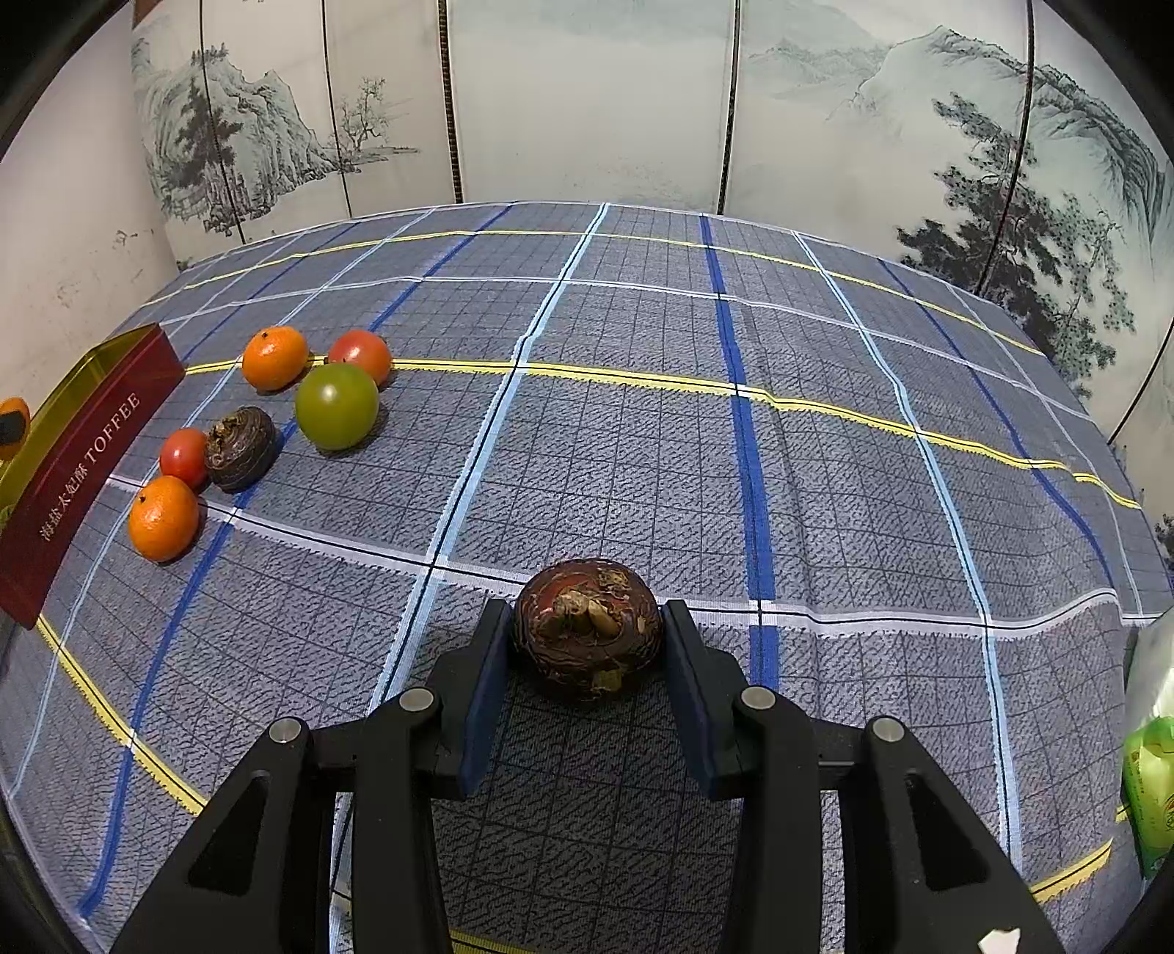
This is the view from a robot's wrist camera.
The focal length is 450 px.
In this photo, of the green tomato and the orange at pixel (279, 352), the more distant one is the orange.
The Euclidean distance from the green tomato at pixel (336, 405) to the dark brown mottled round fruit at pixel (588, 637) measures 0.128m.
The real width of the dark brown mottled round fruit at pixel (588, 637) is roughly 0.036m.
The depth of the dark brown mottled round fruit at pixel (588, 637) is 0.100m.
